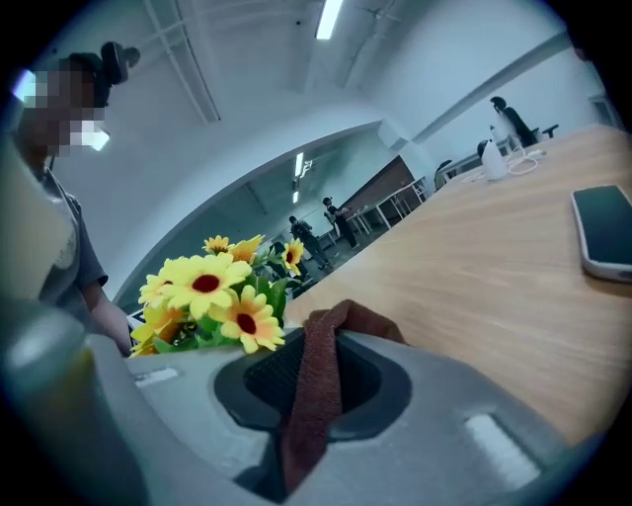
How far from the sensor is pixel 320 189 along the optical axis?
6042 mm

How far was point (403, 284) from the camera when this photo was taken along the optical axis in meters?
0.210

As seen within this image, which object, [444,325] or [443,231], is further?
[443,231]

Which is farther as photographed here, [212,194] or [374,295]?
[212,194]

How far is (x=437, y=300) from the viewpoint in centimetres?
13.6

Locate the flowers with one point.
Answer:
(213, 296)

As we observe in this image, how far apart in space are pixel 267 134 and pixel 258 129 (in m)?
0.184

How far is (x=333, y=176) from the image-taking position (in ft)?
16.969

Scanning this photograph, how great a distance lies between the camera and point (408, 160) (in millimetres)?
2498

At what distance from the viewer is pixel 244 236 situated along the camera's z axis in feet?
17.292

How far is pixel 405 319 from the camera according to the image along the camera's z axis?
147 millimetres

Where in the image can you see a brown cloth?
(314, 414)

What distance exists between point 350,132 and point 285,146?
1.275 metres

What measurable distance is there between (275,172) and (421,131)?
12.590ft

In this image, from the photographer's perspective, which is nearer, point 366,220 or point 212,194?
point 212,194

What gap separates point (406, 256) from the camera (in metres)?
0.283

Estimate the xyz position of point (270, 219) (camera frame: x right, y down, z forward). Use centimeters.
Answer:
(-184.7, -134.6, 550.2)

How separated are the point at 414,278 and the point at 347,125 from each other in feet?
9.720

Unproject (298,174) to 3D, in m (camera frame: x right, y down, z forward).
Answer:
(-0.597, -2.475, 4.241)
